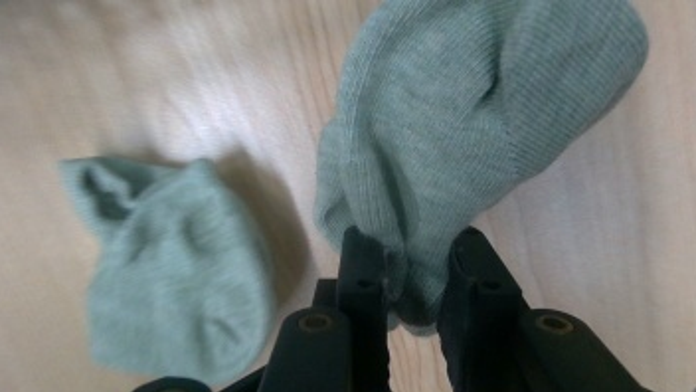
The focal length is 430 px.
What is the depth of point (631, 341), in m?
0.184
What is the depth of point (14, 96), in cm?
14.7
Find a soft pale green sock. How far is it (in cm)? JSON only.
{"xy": [180, 292], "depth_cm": 14.9}
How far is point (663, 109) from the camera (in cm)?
15.6
